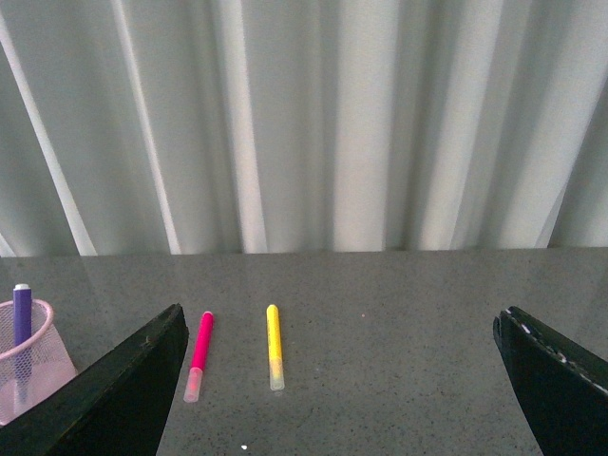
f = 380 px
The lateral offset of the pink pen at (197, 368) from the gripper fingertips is 13 cm left.
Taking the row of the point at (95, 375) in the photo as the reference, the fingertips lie above it.
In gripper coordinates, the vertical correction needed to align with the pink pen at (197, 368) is 28 cm down.
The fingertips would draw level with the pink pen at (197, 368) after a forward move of 22 cm.
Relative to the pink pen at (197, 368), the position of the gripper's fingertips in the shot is higher.
